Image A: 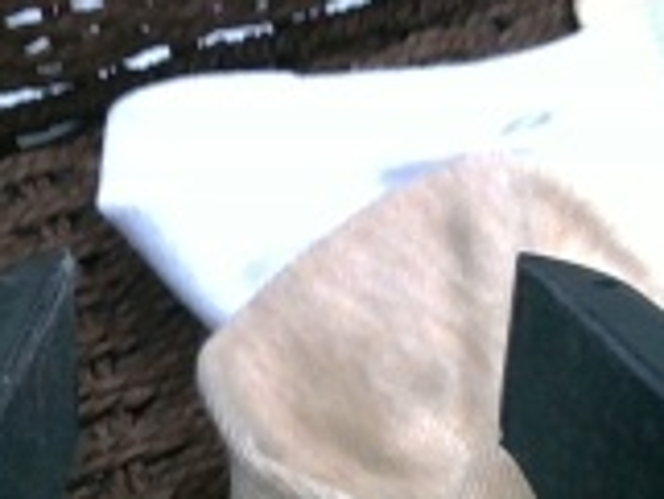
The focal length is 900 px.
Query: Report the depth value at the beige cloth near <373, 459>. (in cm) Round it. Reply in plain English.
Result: About 13 cm from the camera.
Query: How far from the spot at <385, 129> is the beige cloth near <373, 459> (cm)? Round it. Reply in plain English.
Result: My estimate is 9 cm.
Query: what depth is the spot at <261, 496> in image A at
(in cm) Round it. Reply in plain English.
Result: It's roughly 11 cm from the lens.
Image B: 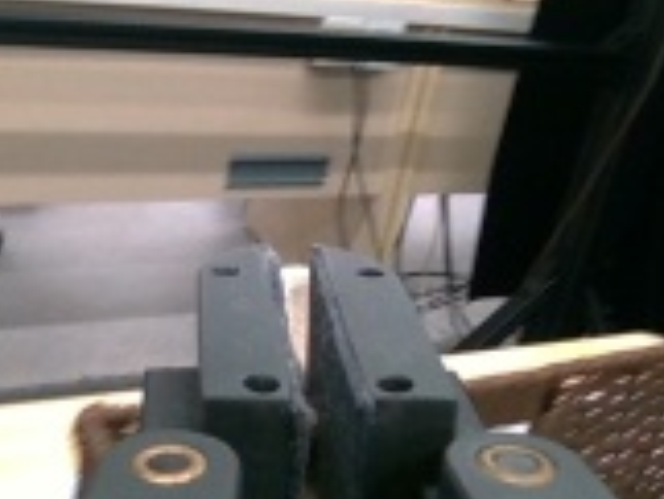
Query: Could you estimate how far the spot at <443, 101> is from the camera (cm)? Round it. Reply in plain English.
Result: 185 cm, roughly.
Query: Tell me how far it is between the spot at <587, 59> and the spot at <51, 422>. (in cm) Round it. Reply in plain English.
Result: 130 cm or so.
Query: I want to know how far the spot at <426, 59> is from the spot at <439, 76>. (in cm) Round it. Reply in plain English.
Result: Around 39 cm.
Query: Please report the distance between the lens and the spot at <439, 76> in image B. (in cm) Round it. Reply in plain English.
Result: It's 182 cm away.
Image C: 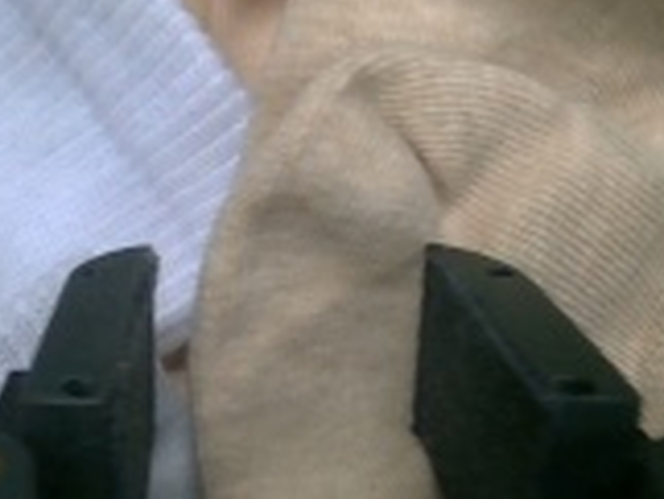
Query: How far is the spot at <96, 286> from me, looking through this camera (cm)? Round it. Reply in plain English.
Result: I'd estimate 9 cm.
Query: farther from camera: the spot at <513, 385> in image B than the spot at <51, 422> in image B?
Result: No
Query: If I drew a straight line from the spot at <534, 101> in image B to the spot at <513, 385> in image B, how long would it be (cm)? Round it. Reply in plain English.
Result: About 141 cm, straight-line.
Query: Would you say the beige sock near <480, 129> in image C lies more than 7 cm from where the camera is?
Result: Yes
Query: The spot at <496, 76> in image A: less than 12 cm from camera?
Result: No
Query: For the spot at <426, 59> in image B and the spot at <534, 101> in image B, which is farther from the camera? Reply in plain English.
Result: The spot at <534, 101> in image B is farther.
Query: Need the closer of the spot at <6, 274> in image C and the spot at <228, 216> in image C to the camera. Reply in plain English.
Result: The spot at <228, 216> in image C is the nearer one.
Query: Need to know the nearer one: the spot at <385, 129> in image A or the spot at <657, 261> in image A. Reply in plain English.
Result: Pretty sure it's the spot at <657, 261> in image A.
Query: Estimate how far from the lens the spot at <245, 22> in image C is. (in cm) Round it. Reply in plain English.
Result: Approximately 12 cm.
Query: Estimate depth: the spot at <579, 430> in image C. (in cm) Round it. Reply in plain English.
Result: Approximately 7 cm.
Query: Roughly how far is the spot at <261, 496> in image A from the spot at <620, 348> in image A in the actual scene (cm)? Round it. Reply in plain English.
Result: 5 cm
